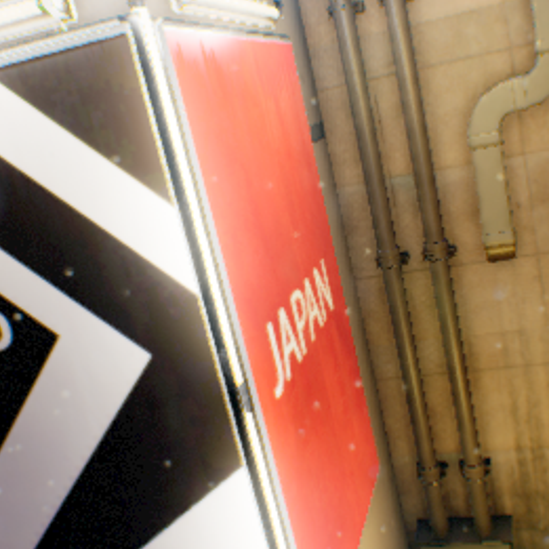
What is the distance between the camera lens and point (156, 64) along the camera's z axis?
3517 millimetres

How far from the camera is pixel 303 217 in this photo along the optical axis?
5640mm

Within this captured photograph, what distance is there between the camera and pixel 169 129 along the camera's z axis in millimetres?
3533

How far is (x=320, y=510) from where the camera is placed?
16.4 ft

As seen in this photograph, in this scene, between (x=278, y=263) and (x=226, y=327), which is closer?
(x=226, y=327)

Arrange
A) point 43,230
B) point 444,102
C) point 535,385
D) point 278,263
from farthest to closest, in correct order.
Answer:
point 535,385 > point 444,102 > point 278,263 > point 43,230

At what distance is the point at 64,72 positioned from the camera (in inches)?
141

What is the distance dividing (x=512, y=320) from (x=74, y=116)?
510 cm

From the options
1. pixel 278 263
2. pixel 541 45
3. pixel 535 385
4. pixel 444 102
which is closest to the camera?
pixel 278 263

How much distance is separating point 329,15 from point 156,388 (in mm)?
4228

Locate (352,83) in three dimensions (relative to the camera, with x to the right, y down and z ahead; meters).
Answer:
(0.77, -1.83, 6.43)

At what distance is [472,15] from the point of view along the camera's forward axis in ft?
20.6

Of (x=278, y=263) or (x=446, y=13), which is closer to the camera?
(x=278, y=263)

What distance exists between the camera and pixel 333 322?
19.9ft

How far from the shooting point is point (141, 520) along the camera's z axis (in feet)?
14.1

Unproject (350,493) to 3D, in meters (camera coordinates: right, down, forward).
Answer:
(0.68, 1.91, 5.81)

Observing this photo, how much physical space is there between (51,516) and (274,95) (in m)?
3.44

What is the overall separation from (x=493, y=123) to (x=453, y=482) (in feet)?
13.6

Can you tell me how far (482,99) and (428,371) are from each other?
2.98 metres

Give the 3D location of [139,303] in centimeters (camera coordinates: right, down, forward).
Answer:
(-74, 17, 385)

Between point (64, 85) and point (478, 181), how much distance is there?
14.2 feet

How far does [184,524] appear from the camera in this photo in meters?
4.22

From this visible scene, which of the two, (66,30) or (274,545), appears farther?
(274,545)
